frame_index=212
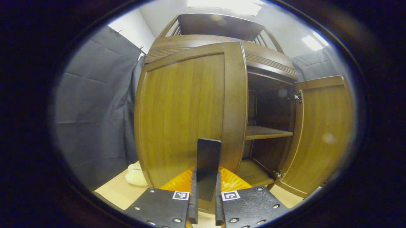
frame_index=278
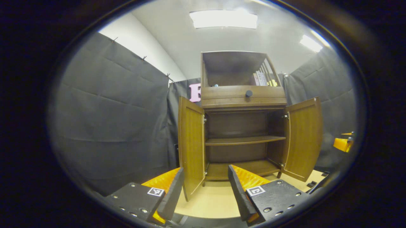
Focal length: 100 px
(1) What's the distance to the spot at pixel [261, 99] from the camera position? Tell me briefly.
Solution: The camera is 516 millimeters from the spot at pixel [261, 99].
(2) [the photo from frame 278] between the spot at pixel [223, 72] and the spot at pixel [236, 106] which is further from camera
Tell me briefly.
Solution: It would be the spot at pixel [223, 72].
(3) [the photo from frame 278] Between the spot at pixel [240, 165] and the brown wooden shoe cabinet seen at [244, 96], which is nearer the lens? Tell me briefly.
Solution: The brown wooden shoe cabinet seen at [244, 96] is closest.
